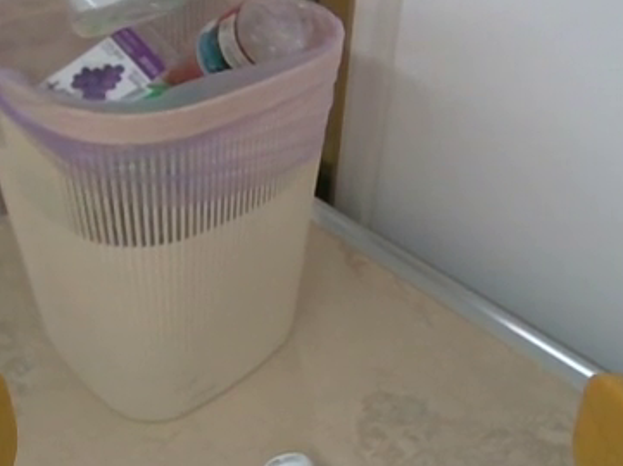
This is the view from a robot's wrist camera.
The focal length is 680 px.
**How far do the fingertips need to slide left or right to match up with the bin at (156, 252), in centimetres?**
9.5cm to the left

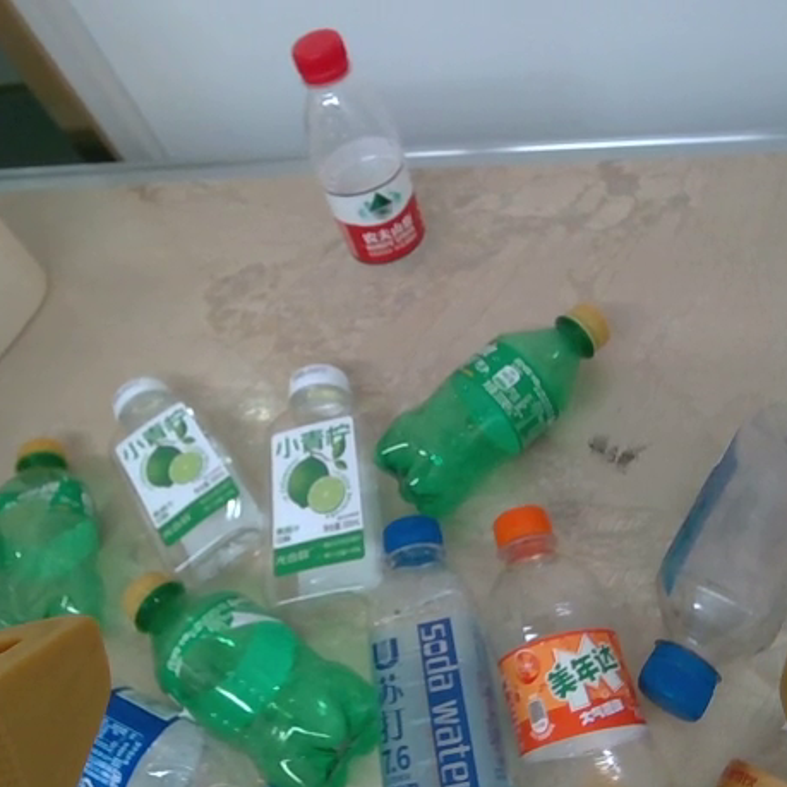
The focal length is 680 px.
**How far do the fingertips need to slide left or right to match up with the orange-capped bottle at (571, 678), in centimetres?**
5.4cm to the right

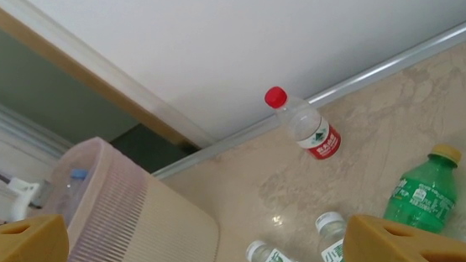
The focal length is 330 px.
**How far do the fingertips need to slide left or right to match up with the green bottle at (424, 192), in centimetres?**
25.5cm to the right

